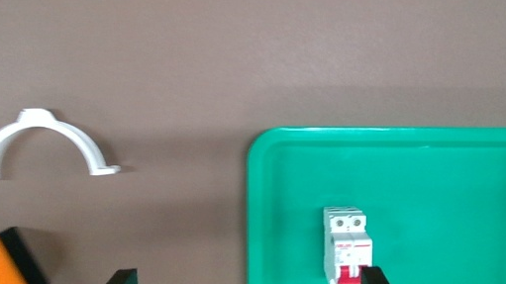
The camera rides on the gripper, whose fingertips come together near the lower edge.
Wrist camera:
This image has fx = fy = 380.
Q: Robot, how far forward along the tool axis is the breaker located at (348, 242) from your fingertips? Use a full sentence.
A: The axial distance from the jaws to the breaker located at (348, 242) is 18.8 cm.
Q: Would lining up on the breaker located at (348, 242) mean heading right?
A: yes
